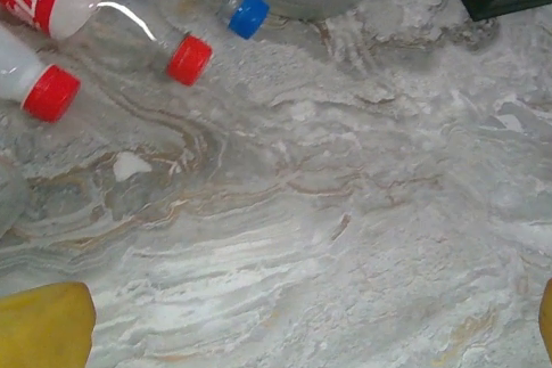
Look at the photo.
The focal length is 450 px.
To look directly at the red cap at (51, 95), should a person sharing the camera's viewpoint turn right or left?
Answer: left
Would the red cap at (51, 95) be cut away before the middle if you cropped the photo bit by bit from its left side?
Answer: yes
